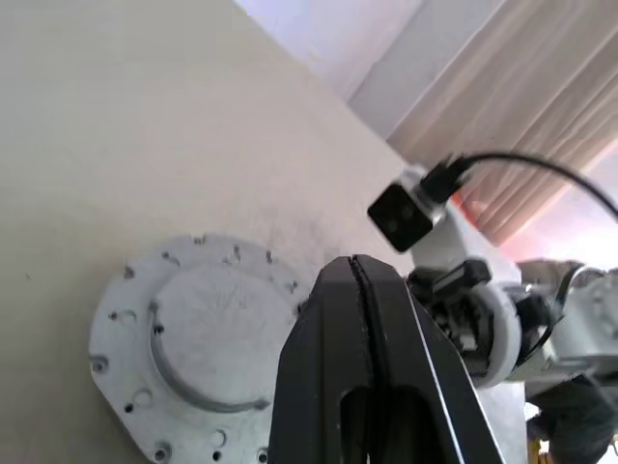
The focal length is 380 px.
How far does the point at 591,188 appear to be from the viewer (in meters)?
0.221

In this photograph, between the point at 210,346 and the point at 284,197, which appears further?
the point at 284,197

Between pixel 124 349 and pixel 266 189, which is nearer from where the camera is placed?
pixel 124 349

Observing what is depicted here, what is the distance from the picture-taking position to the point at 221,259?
18.1 cm

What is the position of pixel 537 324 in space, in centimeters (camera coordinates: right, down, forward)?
(12.9, 5.1, 21.2)

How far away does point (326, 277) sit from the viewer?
77mm

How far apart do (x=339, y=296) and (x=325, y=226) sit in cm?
27.1

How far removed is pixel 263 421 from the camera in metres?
0.148

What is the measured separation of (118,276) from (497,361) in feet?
0.617

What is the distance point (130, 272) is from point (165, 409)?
0.060m

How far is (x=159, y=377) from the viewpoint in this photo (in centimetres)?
14.0

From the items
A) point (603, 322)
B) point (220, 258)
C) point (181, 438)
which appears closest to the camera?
point (181, 438)

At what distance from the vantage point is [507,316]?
0.654 feet

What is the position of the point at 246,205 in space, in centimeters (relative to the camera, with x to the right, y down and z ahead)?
(-4.7, -2.2, 29.1)

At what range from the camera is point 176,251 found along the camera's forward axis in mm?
175

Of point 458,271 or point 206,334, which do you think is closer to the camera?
point 206,334

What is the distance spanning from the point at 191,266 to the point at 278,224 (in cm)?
13.4

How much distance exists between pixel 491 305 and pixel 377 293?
160 millimetres

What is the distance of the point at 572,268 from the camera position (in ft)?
0.871

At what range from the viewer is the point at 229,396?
0.458ft

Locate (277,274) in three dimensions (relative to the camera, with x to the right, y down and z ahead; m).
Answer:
(-0.015, 0.020, 0.191)

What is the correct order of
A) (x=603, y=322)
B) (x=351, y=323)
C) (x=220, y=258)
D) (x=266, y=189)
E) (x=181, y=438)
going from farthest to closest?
(x=266, y=189) > (x=603, y=322) > (x=220, y=258) > (x=181, y=438) > (x=351, y=323)

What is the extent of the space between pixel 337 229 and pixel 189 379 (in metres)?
0.233
